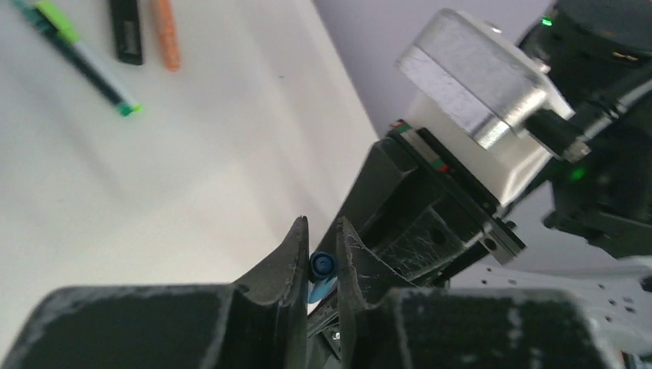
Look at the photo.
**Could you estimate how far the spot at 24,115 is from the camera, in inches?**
9.9 in

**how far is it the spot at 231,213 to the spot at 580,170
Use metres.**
0.313 m

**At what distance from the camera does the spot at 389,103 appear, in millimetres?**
661 mm

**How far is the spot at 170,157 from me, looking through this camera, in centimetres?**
32.9 cm

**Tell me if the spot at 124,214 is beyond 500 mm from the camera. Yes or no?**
No

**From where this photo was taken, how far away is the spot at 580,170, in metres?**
0.196 m

